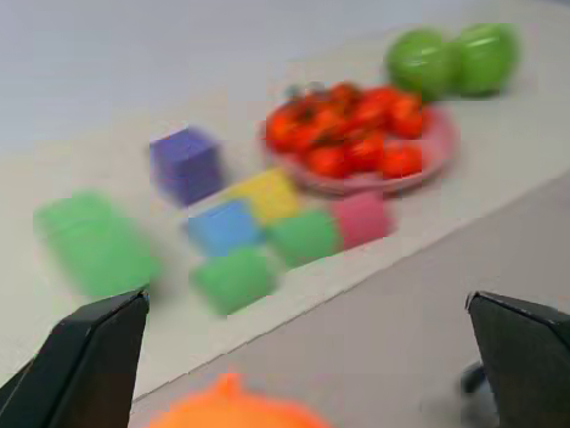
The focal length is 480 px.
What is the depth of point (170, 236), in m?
0.422
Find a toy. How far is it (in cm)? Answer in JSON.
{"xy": [186, 159], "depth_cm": 42.2}
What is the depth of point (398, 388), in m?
0.297
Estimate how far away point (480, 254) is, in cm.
38.1
